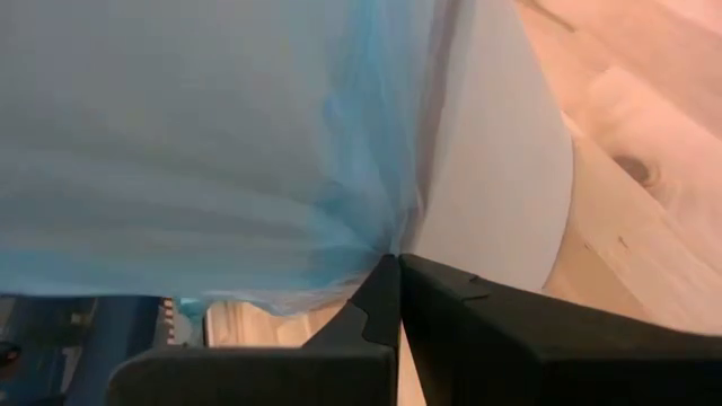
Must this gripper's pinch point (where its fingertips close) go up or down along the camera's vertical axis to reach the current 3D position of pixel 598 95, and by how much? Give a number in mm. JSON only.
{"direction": "up", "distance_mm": 97}

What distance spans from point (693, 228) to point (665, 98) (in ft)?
0.281

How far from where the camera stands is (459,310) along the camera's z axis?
0.068 m

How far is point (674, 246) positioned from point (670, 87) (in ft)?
0.338

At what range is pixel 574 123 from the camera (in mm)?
264

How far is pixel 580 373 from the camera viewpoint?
34mm

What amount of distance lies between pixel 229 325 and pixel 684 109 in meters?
0.500

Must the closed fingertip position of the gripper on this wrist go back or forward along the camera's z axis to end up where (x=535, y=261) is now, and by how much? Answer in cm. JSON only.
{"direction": "forward", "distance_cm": 13.0}

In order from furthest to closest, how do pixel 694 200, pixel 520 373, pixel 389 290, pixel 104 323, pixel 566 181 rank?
1. pixel 104 323
2. pixel 566 181
3. pixel 694 200
4. pixel 389 290
5. pixel 520 373

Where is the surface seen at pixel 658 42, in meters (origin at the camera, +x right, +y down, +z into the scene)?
(0.198, -0.110, 0.243)

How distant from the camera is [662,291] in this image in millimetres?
204

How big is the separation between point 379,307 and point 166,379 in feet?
0.140

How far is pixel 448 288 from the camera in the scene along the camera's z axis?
0.239ft

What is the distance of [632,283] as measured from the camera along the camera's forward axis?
0.215m

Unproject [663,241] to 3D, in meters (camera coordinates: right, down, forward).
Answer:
(0.175, 0.021, 0.210)

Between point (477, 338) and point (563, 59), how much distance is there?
29.5 centimetres

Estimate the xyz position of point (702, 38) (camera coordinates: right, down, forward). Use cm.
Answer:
(21.3, -10.4, 22.7)

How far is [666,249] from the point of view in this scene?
20.9cm

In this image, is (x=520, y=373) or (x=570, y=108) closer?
(x=520, y=373)

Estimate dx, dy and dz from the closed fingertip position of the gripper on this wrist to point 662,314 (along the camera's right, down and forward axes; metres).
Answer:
(0.157, 0.042, 0.092)

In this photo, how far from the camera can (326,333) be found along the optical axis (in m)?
0.064

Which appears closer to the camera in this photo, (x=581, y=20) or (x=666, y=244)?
(x=666, y=244)

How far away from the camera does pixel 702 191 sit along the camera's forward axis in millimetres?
206

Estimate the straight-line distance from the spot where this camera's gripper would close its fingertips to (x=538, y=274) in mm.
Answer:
170

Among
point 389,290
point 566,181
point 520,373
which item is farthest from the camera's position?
point 566,181

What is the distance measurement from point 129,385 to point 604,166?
0.280m

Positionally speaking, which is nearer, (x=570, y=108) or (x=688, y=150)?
(x=688, y=150)
